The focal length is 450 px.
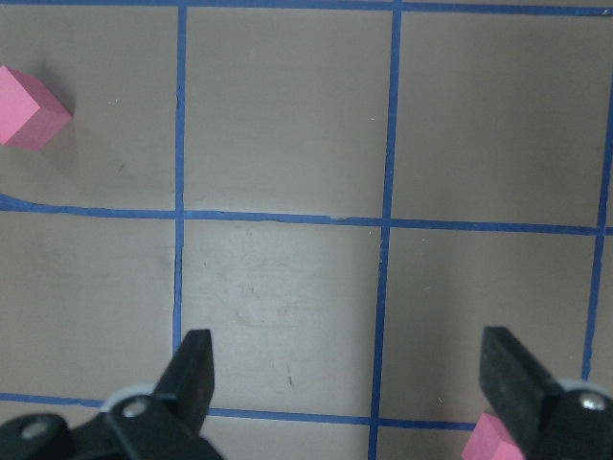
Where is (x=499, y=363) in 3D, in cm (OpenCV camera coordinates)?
(5.4, 3.9, 12.9)

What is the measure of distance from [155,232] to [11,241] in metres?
0.176

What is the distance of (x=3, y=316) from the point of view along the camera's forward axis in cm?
54.0

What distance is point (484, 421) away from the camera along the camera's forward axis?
51.5 cm

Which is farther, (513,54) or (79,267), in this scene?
(79,267)

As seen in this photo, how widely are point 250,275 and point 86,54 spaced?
31.4 centimetres

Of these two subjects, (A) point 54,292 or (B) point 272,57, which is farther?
(A) point 54,292

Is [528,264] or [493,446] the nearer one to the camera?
[493,446]

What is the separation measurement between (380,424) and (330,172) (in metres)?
0.302

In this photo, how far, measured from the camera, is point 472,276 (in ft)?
1.677

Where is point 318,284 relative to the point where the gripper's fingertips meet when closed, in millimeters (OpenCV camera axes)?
(-6, 26, 361)

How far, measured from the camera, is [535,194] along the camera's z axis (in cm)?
50.0

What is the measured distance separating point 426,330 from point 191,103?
0.375 meters

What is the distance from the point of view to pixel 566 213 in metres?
0.500

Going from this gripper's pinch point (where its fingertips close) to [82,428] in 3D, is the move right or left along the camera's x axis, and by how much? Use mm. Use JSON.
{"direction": "left", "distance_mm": 64}

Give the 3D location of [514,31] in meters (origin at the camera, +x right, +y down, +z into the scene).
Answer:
(0.218, -0.215, 0.486)

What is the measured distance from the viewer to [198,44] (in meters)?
0.502

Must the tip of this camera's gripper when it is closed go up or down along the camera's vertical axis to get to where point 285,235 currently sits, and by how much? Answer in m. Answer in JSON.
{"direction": "up", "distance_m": 0.031}

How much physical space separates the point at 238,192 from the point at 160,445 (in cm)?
44.4

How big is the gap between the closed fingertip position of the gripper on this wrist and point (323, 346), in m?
0.381

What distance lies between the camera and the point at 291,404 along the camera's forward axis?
1.753ft

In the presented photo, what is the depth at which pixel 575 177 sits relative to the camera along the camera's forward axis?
0.496 m

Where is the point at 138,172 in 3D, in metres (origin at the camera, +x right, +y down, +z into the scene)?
(-0.203, -0.064, 0.518)

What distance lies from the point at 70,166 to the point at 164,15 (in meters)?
0.203

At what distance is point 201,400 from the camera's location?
12.9cm
